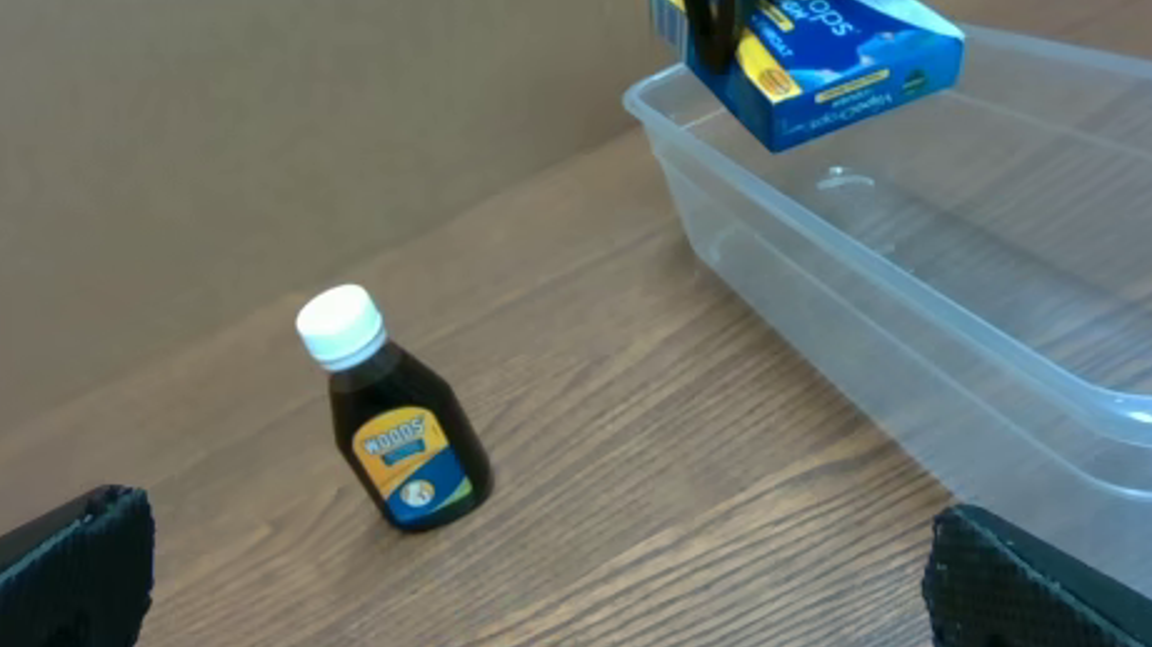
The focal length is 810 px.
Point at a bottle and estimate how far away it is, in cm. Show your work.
Pixel: (411, 445)
Opposite edges: (336, 436), (440, 377)
Apparent span = √((440 − 336)² + (436 − 377)²) = 120 px
Real span ≈ 4.8 cm
Depth = focal length × real span / apparent span = 810 × 4.8 / 120 = 32.4 cm
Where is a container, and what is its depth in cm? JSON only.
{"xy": [1030, 256], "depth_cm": 35.9}
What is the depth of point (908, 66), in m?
0.265
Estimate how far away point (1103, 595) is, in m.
0.070
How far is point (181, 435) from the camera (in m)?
0.497
